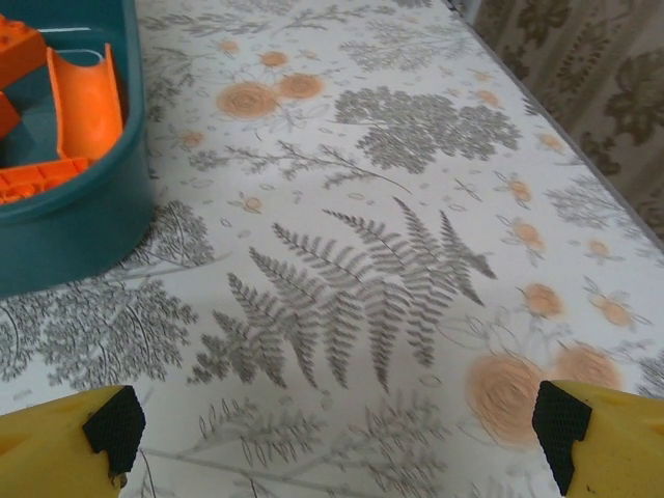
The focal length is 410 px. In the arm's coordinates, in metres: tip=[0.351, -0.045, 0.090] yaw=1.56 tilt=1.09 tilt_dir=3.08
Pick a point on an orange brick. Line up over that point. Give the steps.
Orange brick: at (22, 42)
Where the gripper would land: (321, 462)
Error right in the picture ≈ -0.192 m
Error up in the picture ≈ 0.232 m
Picture right, in the arm's axes = (cos(yaw), sin(yaw)) = (cos(1.56), sin(1.56)) = (0.011, 1.000)
Picture up, in the arm's axes = (-sin(yaw), cos(yaw)) = (-1.000, 0.011)
Move = error right × picture right + error up × picture up = -0.192 × (0.011, 1.000) + 0.232 × (-1.000, 0.011) = (-0.234, -0.189) m
Target = tip + move = (0.351, -0.045) + (-0.234, -0.189) = (0.117, -0.234) m
Length of the move = √((-0.234)² + (-0.189)²) = 0.301 m
Already lined up (within 0.02 m)? 0.301 ≥ 0.02, so no
